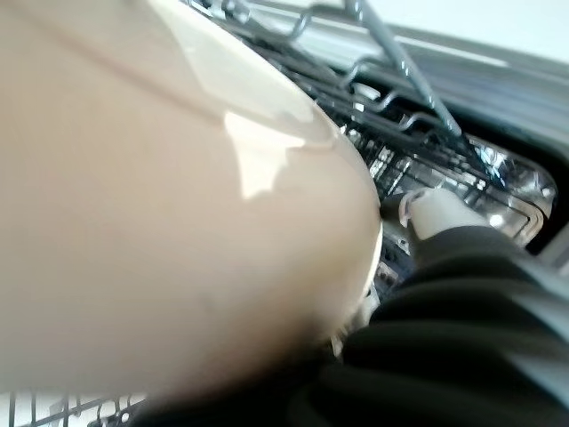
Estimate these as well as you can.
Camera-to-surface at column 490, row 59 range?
0.142 m
